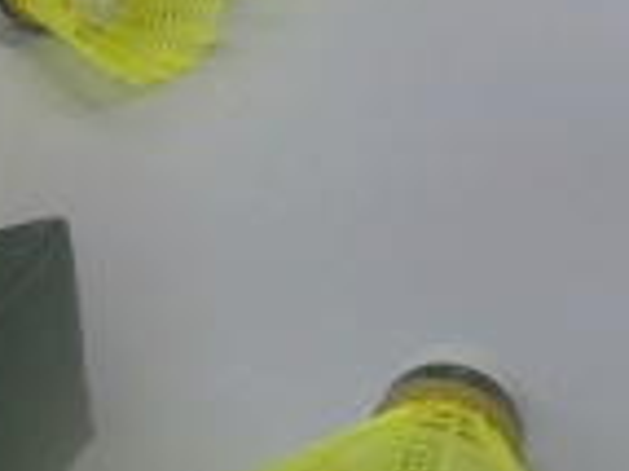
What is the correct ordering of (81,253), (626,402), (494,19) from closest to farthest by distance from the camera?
(626,402)
(81,253)
(494,19)

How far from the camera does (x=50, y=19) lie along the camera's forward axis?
313 millimetres

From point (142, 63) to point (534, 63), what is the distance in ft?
0.415

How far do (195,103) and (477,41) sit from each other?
0.099 m

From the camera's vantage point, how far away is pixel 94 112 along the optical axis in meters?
0.294

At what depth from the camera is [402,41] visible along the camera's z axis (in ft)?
1.068

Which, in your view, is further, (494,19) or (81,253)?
(494,19)

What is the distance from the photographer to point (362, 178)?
260 millimetres

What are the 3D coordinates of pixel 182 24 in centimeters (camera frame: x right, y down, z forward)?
(-4.2, -7.0, 32.2)

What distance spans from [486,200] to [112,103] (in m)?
0.121

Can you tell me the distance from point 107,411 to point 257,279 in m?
0.047

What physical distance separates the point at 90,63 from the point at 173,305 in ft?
0.418

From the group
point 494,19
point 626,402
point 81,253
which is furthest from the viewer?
point 494,19

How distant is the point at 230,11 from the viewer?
34.9 cm

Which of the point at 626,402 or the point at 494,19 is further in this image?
the point at 494,19

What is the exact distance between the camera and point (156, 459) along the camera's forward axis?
188mm

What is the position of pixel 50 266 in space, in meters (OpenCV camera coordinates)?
(-0.020, 0.002, 0.077)

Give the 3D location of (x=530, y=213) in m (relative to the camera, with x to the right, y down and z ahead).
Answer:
(0.057, -0.006, 0.245)

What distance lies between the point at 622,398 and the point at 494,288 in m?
0.042

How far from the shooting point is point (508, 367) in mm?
202

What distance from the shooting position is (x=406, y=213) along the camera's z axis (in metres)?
0.247

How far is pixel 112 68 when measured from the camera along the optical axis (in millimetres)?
303
